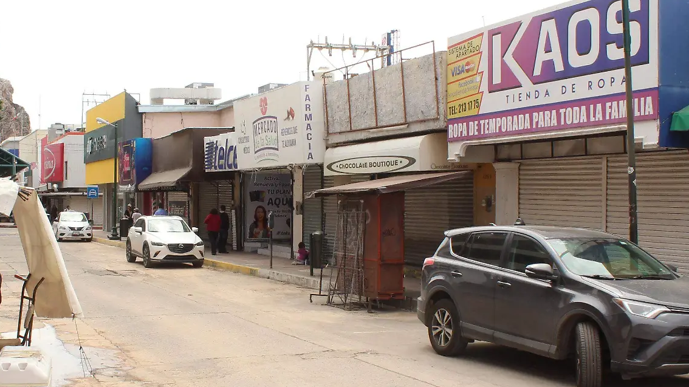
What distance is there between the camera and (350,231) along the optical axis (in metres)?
17.0

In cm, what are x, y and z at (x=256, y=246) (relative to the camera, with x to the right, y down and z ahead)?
(-319, 194, 3010)

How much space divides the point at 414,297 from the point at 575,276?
7.64 m

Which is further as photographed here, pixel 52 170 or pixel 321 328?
pixel 52 170

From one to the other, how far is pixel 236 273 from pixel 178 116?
26.2m

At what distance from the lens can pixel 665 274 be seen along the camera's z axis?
994 cm

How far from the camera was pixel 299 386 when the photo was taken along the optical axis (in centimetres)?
915

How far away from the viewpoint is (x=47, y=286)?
26.2 ft

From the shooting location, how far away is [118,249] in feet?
117

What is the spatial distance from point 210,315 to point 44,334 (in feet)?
10.8

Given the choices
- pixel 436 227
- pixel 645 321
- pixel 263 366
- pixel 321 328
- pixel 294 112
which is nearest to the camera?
pixel 645 321

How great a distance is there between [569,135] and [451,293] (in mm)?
4825

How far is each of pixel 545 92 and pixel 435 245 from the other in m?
6.02

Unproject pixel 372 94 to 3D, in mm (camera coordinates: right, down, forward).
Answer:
(674, -2431, 20750)

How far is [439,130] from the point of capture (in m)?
18.5

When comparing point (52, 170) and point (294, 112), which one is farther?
point (52, 170)

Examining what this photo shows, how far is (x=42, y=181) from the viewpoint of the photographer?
73334 millimetres

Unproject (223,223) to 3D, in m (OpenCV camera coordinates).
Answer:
(-4.36, 1.09, 29.88)

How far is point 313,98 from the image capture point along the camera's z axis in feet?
76.5

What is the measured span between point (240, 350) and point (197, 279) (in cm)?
1113

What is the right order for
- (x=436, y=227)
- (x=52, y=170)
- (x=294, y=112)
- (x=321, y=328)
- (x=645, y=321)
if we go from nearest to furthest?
1. (x=645, y=321)
2. (x=321, y=328)
3. (x=436, y=227)
4. (x=294, y=112)
5. (x=52, y=170)

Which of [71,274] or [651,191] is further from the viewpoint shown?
[71,274]

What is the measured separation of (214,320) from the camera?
1428cm
